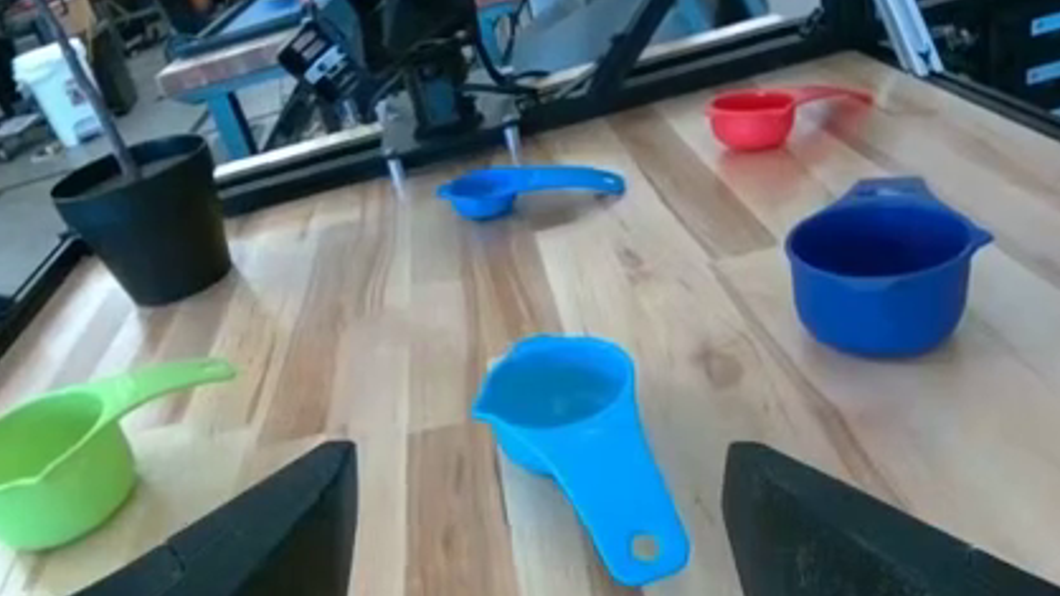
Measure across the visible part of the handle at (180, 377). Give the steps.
Real size ≈ 6.7 cm
Edge pixels: (101, 401), (230, 363)
Apparent size = √((230 - 101)² + (401 - 363)²) = 134 px
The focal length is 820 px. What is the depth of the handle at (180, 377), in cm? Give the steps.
Distance from the camera = focal length × real size / apparent size = 820 × 6.7 / 134 = 41.0 cm
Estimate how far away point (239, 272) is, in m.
0.636
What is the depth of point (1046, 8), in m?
0.699
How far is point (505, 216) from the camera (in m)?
0.599
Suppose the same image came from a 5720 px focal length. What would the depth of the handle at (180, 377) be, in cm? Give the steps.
Distance from the camera = focal length × real size / apparent size = 5720 × 6.7 / 134 = 286.0 cm
